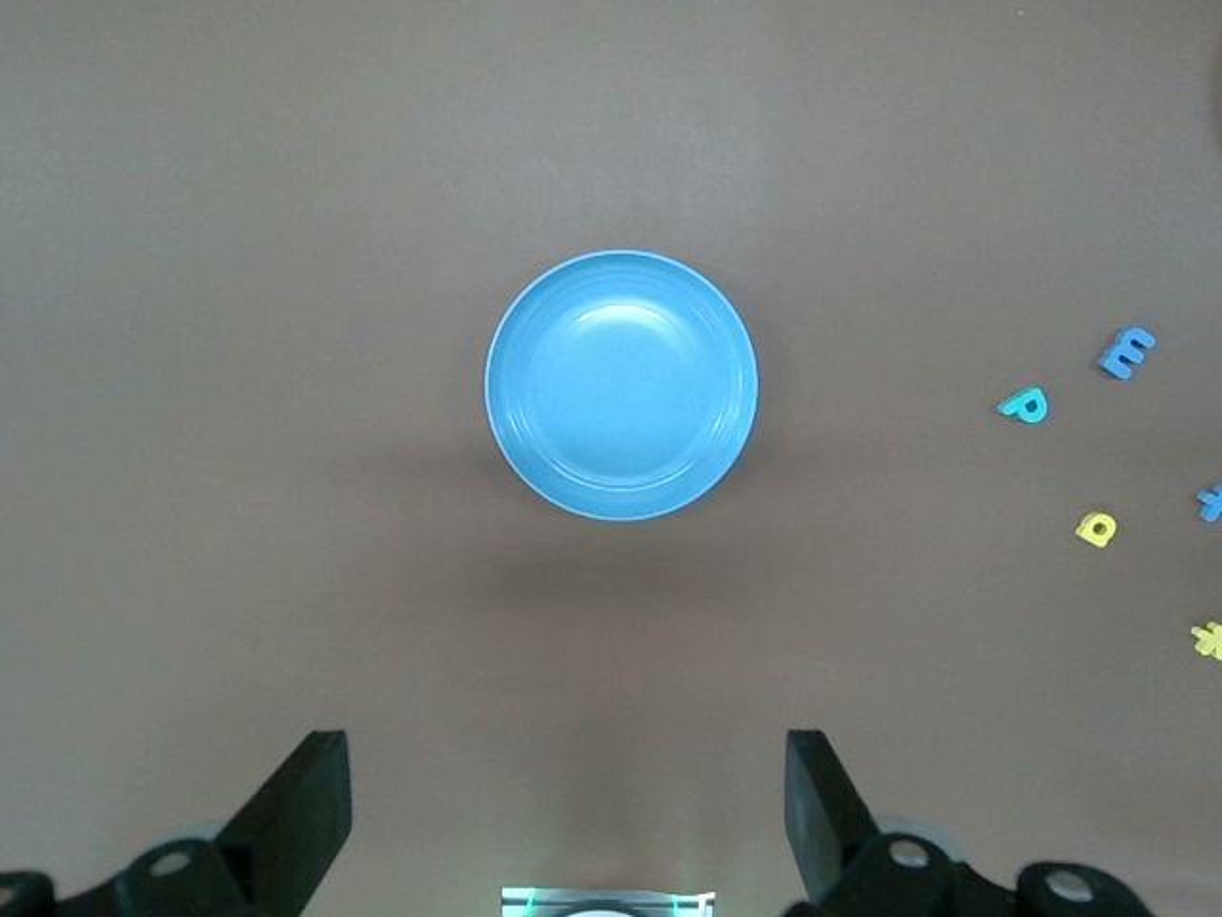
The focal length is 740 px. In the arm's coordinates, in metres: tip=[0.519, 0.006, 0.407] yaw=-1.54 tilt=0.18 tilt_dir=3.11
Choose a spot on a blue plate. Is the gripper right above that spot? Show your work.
Blue plate: pixel (621, 383)
Where the gripper would land: (609, 404)
Gap right in the image ≈ 0.010 m
Gap up in the image ≈ 0.016 m
Image right, in the arm's axes = (cos(yaw), sin(yaw)) = (cos(-1.54), sin(-1.54)) = (0.031, -1.000)
Image up, in the arm's axes = (-sin(yaw), cos(yaw)) = (1.000, 0.031)
Move = gap right × image right + gap up × image up = 0.010 × (0.031, -1.000) + 0.016 × (1.000, 0.031) = (0.016, -0.010) m
New position = tip + move = (0.519, 0.006) + (0.016, -0.010) = (0.535, -0.004) m
Length of the move = √(0.016² + (-0.010)²) = 0.019 m
Lined up (within 0.02 m)? 0.019 < 0.02, so yes
